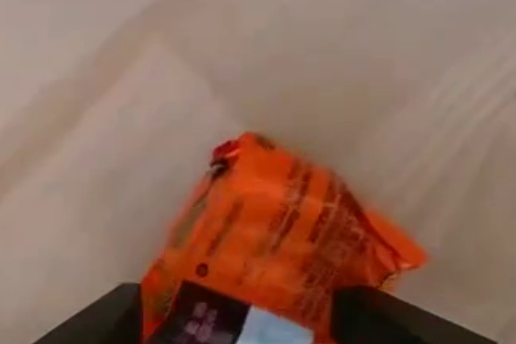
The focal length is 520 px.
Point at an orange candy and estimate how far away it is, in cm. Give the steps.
Position in the image: (274, 271)
Endpoints: (165, 243), (330, 335)
Size in the image = √((330 - 165)² + (335 - 243)²) = 189 px
Actual size ≈ 3.8 cm
Distance from the camera = focal length × actual size / size in the image = 520 × 3.8 / 189 = 10.5 cm
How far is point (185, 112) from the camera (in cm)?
11.2
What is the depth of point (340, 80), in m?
0.105
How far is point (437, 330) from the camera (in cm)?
8.1
